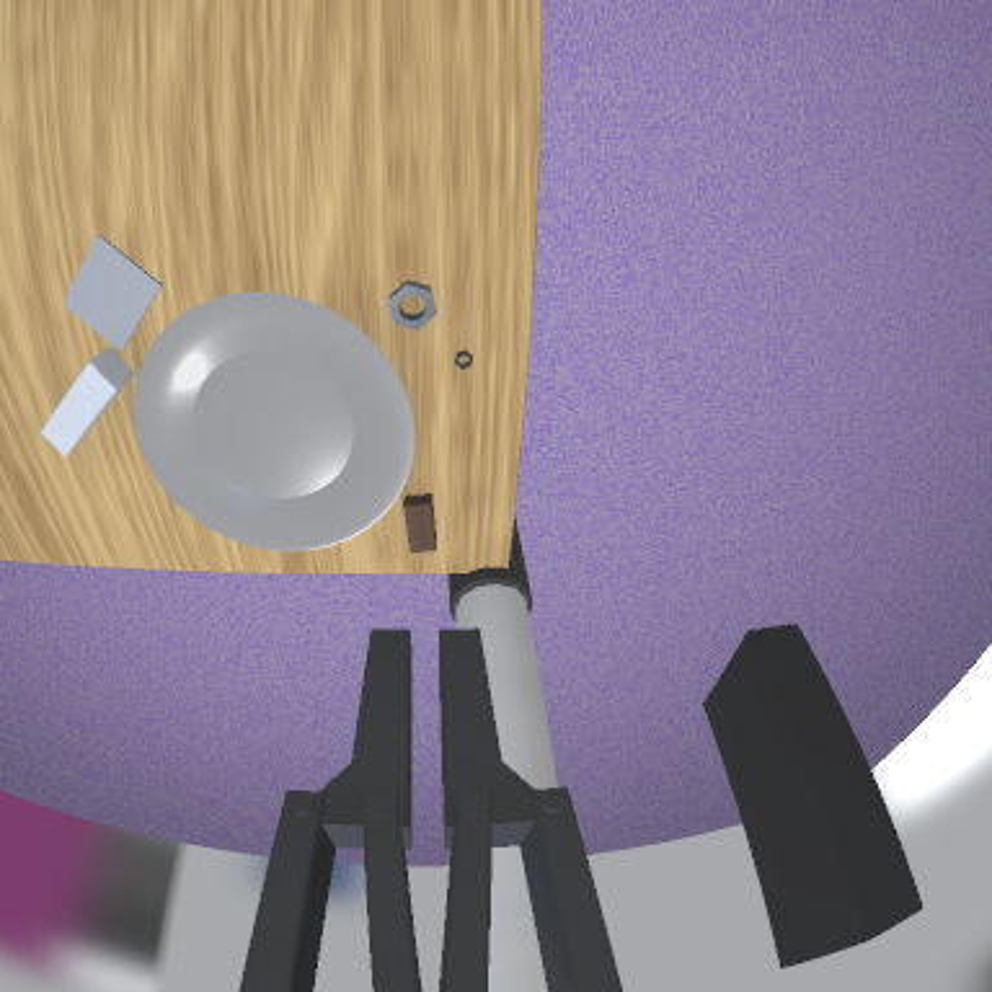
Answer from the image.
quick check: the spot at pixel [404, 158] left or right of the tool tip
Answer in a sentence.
In the photo, the spot at pixel [404, 158] is found to the left of the gripper.
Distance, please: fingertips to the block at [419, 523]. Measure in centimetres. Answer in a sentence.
The straight-line distance between the gripper tips and the block at [419, 523] is 35.8 cm.
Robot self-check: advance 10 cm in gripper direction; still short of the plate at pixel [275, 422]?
yes
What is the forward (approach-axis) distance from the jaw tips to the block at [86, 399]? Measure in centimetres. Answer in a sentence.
Depth-wise, along the approach, the block at [86, 399] lies in front of the fingers by 28.2 cm.
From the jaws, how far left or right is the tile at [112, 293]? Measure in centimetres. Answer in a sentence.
The lateral shift required before the jaws line up with the tile at [112, 293] is 26.1 cm to the left.
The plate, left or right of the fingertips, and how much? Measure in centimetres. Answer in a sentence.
With respect to the gripper tips, the lateral displacement of the plate is 12.9 cm to the left.
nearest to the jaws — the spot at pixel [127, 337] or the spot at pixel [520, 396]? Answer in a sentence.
Among the spot at pixel [127, 337] and the spot at pixel [520, 396], the end effector's fingertips are closer to the spot at pixel [520, 396].
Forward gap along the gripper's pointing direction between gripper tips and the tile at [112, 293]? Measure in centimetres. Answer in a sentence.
Depth-wise, along the approach, the tile at [112, 293] lies in front of the fingers by 31.7 cm.
